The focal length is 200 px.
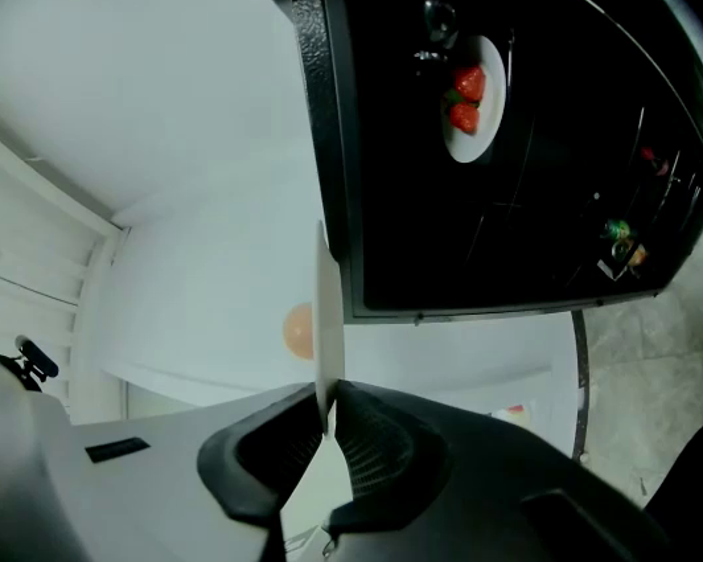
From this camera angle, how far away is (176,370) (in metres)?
0.625

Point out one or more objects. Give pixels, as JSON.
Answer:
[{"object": "white plate", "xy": [328, 304]}]

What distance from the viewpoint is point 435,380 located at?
1.937ft

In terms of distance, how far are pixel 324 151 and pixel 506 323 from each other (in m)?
0.813

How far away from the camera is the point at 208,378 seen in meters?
0.615

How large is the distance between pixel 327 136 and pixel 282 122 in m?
0.754

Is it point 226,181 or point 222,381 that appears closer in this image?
point 222,381

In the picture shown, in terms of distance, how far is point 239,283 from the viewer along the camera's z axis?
73.4cm

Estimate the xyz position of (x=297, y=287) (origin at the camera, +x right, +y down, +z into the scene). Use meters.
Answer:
(-0.196, 0.024, 0.715)

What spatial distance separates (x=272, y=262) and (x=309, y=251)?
156 mm

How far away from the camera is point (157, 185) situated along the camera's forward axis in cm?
75.3

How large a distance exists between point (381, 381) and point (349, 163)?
0.624 m

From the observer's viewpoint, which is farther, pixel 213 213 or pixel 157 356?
pixel 213 213

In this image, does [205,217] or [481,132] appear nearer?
[481,132]

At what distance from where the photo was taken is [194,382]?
61.0 cm

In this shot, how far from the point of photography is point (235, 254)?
2.557 ft

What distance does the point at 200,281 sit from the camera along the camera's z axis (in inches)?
29.56

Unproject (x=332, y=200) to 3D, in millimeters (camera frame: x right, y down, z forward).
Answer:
(-15, -67, 158)
